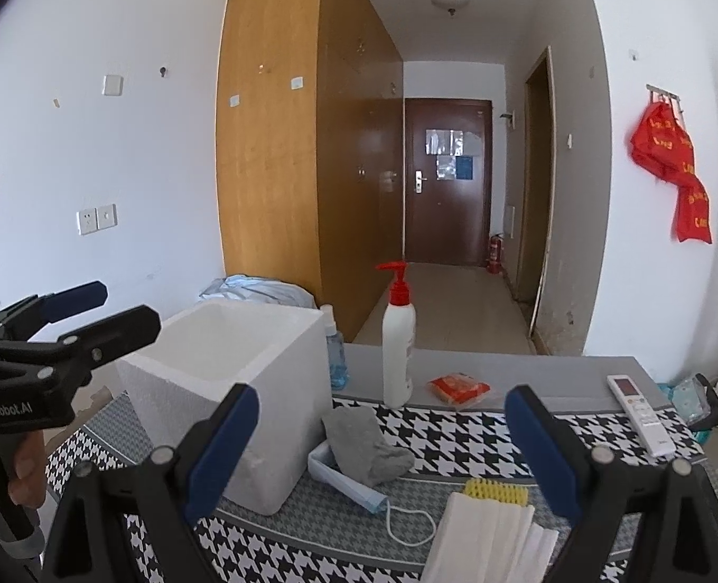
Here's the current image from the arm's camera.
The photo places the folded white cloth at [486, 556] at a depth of 19.1 cm.
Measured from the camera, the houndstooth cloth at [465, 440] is 35.9 cm away.
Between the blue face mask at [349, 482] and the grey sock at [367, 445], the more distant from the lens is the grey sock.
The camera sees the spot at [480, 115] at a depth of 316.5 cm.
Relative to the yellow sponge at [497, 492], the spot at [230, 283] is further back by 136.1 cm.
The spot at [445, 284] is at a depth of 320.2 cm.
